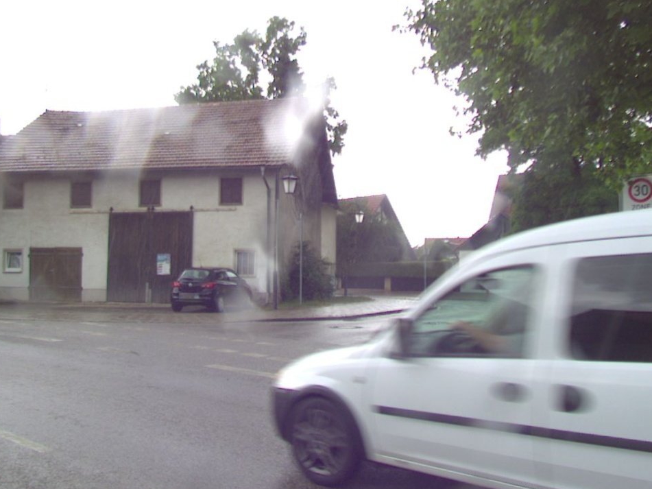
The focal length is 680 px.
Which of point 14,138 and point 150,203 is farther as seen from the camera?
point 14,138

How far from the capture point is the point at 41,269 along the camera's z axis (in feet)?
90.9

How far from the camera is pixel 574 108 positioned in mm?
12191

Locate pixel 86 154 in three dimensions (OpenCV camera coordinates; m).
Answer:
(-10.16, -3.69, 28.50)

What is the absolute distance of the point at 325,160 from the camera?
34.4m

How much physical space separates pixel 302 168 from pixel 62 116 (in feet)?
41.7

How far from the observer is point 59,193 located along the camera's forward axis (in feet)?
91.1

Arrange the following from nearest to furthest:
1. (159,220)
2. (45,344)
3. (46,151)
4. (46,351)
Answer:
(46,351)
(45,344)
(159,220)
(46,151)

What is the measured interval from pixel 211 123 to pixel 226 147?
11.0 ft

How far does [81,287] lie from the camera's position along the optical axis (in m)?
27.4

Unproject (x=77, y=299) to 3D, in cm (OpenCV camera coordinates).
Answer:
(-1022, 217, 2746)

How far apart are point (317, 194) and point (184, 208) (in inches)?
364

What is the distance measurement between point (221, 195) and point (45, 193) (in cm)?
766

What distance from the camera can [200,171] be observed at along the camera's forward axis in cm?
2568

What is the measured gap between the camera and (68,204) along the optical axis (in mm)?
27663

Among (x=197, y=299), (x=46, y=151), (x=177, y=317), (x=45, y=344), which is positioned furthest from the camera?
(x=46, y=151)

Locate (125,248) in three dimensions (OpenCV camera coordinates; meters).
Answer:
(-8.09, 0.15, 27.08)

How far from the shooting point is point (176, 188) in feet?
88.2

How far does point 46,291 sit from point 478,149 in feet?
77.6

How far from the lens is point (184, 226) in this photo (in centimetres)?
2668

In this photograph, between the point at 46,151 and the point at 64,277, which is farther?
the point at 46,151

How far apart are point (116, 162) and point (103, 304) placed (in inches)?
222
